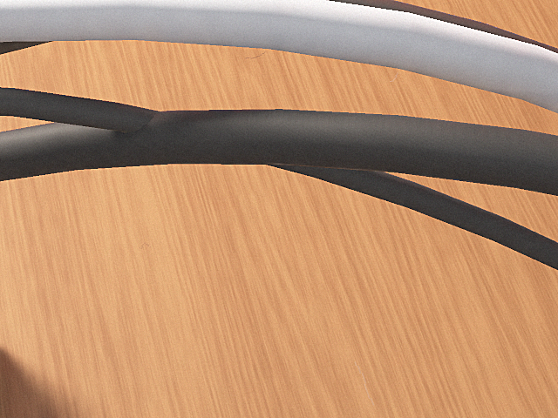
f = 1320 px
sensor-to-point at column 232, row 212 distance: 21.7 in
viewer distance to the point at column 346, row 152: 10.3 in
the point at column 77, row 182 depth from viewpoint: 22.0 in
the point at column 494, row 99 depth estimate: 23.6 in
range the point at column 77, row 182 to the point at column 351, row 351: 5.5 in
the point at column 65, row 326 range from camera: 20.2 in
